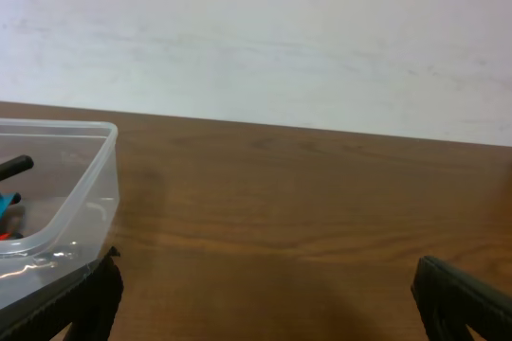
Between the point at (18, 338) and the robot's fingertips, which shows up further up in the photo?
The robot's fingertips.
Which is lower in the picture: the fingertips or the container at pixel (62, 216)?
The fingertips.
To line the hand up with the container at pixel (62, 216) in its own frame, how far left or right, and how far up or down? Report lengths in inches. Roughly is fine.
6 inches to the left; 2 inches down.
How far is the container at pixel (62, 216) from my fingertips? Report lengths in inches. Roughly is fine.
Approximately 7 inches.
